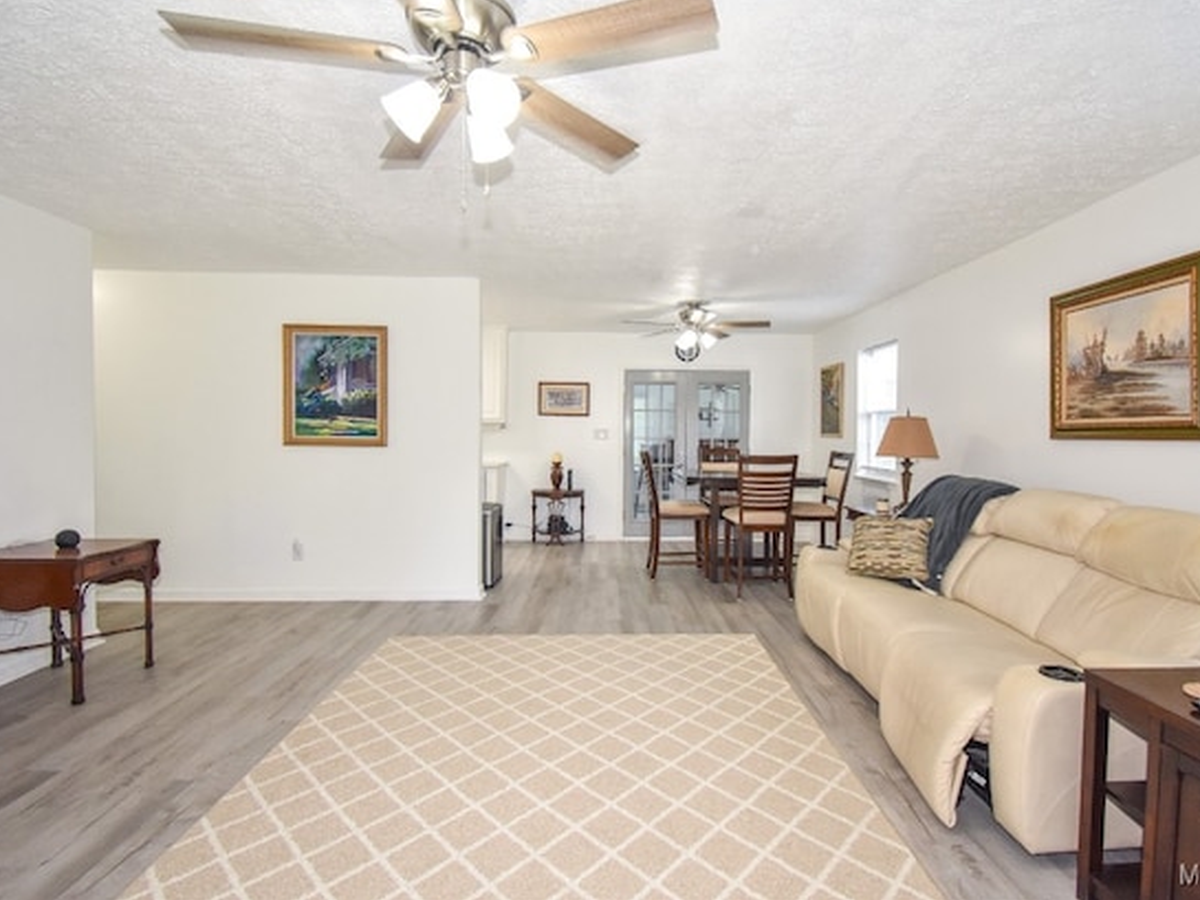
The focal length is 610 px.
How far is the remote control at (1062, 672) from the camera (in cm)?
186.2
